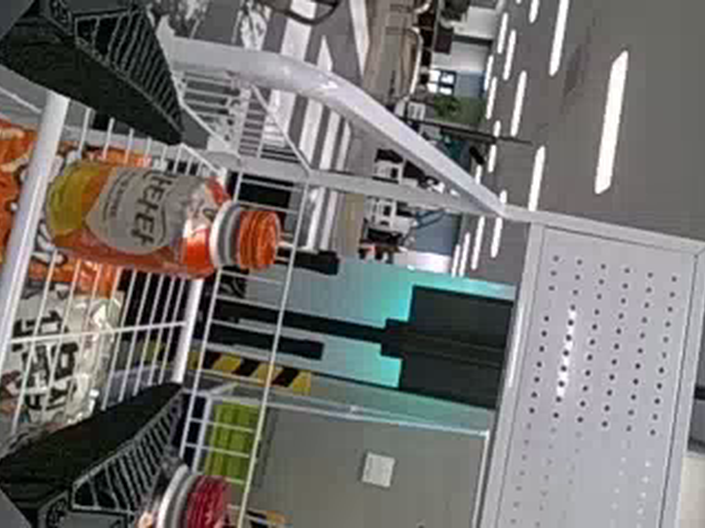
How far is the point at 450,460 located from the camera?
6.644 ft

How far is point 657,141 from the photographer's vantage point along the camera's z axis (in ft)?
10.680

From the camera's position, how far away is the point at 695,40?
119.16 inches

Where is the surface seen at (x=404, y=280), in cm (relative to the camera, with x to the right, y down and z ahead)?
(23.7, 7.5, 216.7)

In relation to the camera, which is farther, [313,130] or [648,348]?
[313,130]

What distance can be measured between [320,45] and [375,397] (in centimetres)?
346.4

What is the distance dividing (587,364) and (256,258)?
1.216ft

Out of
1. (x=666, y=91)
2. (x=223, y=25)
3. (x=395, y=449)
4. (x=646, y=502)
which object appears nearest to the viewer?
(x=646, y=502)

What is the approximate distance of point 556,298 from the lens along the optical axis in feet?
1.597

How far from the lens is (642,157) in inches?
136.06

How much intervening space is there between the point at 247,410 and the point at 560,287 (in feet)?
5.404

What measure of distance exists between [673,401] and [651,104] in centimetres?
379.2

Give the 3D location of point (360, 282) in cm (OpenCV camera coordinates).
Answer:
(3.7, 8.5, 219.0)

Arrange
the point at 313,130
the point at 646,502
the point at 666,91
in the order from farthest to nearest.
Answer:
the point at 313,130 → the point at 666,91 → the point at 646,502

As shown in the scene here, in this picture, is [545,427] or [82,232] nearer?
[82,232]

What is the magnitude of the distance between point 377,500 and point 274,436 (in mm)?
526

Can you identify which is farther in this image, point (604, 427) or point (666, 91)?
point (666, 91)

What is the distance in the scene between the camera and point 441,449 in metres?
2.035

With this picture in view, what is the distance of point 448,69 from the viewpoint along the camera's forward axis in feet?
35.946

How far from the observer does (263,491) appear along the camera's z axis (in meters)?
2.099

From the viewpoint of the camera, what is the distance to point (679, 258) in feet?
1.583

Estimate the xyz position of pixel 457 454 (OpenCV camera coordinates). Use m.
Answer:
(0.449, 0.817, 2.024)

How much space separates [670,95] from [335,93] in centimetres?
382.5
